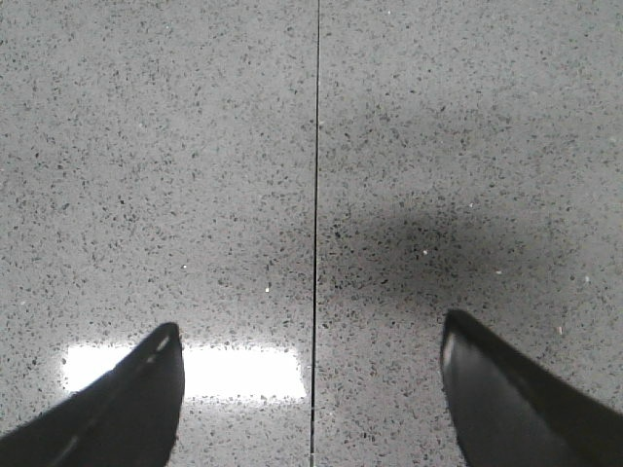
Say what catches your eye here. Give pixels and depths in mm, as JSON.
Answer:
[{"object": "speckled grey table", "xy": [195, 146], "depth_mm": 303}]

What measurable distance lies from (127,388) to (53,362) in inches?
9.61

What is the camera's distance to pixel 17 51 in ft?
1.017

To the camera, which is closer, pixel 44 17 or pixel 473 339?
pixel 473 339

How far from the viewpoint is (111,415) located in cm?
7.6

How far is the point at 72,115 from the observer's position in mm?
305

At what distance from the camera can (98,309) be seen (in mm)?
292

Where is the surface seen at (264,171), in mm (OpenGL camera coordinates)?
(-28, 32, -301)

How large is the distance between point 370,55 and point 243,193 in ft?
0.394

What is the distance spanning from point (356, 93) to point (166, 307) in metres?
0.178

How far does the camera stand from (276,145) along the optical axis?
30.3 centimetres

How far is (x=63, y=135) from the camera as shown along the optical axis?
0.997ft

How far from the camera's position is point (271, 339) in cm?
29.0

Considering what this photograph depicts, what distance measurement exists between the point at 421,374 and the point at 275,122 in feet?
0.586

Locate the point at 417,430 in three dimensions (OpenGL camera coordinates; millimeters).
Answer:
(64, -122, -284)

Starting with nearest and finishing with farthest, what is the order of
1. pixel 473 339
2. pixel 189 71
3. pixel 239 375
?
pixel 473 339
pixel 239 375
pixel 189 71

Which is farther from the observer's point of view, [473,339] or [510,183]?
[510,183]

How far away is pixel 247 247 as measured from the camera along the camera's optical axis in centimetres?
29.6
